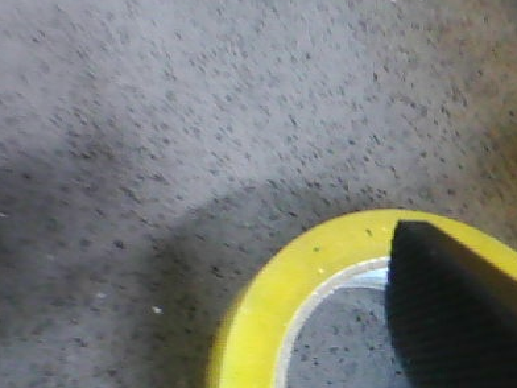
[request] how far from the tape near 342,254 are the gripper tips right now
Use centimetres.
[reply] 8.5
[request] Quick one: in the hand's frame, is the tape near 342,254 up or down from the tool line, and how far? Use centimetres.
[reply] down: 3.5
